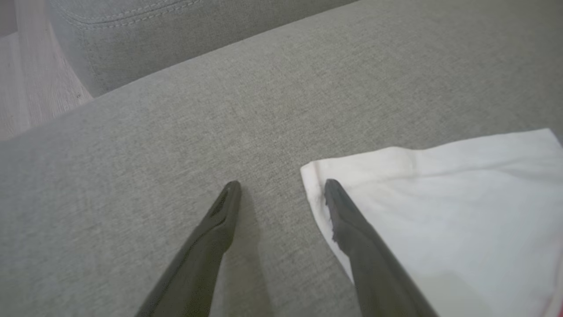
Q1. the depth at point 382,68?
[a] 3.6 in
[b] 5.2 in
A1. [b]

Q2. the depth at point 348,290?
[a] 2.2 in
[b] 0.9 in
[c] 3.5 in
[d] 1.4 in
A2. [c]

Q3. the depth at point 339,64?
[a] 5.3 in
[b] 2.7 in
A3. [a]

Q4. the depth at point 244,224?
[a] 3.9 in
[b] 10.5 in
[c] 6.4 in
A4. [a]

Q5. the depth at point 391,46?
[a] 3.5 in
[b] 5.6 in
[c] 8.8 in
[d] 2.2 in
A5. [b]

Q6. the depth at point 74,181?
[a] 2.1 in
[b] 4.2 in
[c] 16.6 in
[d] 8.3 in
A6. [b]

